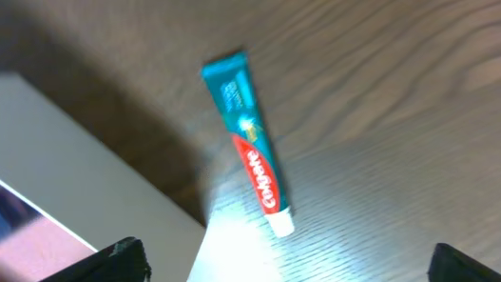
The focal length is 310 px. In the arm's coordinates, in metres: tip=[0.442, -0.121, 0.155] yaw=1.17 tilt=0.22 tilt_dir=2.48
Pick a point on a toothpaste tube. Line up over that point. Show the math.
Toothpaste tube: at (225, 73)
Going straight down, the gripper lands at: (273, 157)
Gap right in the image ≈ -0.034 m
Gap up in the image ≈ 0.063 m
Image right, in the arm's axes = (cos(yaw), sin(yaw)) = (cos(1.17), sin(1.17)) = (0.390, 0.921)
Image up, in the arm's axes = (-sin(yaw), cos(yaw)) = (-0.921, 0.390)
Move = gap right · image right + gap up · image up = -0.034 · (0.390, 0.921) + 0.063 · (-0.921, 0.390) = (-0.071, -0.007) m
Goal = tip + move = (0.442, -0.121) + (-0.071, -0.007) = (0.371, -0.128) m
Length of the move = √((-0.071)² + (-0.007)²) = 0.071 m
Lined up before the move (within 0.02 m)? 0.071 ≥ 0.02, so no
